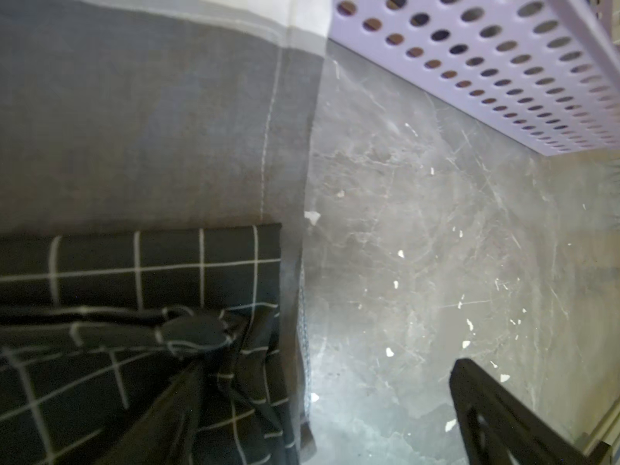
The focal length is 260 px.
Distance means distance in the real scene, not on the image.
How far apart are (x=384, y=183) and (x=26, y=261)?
0.486 ft

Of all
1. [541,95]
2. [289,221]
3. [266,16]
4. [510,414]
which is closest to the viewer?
[510,414]

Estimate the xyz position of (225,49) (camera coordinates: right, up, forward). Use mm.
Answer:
(-29, 58, 89)

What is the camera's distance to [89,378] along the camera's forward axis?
7.9 cm

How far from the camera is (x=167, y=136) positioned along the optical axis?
3.36 inches

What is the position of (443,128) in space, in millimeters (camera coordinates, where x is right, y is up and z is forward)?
(96, 70, 178)

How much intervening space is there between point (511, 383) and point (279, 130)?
0.925 feet

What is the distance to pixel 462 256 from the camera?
0.626 feet

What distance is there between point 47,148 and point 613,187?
62.8 centimetres

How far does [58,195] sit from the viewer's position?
0.076 meters

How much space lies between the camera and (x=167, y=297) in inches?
3.56

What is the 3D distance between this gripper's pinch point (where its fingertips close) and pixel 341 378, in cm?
5.1

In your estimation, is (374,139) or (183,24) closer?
(183,24)

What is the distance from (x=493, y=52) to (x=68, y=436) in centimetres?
21.0

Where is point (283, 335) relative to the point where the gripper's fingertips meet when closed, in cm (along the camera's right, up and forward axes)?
(-1.7, 0.5, 2.3)

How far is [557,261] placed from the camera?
0.904 feet

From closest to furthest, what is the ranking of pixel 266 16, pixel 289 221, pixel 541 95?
1. pixel 266 16
2. pixel 289 221
3. pixel 541 95

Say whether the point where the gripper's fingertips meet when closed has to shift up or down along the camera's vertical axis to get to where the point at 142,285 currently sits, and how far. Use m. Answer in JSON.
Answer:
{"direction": "up", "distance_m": 0.032}

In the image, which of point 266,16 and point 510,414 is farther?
point 266,16

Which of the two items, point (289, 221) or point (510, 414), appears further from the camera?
point (289, 221)

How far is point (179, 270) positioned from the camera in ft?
0.302

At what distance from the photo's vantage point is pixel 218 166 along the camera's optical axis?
0.103 meters

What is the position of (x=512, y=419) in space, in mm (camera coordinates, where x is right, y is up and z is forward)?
(52, -45, 64)

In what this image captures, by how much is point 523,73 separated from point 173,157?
0.174 metres

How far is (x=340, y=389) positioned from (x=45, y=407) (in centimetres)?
11.4

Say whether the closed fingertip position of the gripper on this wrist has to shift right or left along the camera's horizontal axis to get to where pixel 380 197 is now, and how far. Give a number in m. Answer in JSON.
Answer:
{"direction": "right", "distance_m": 0.036}

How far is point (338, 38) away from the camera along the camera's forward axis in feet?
0.419
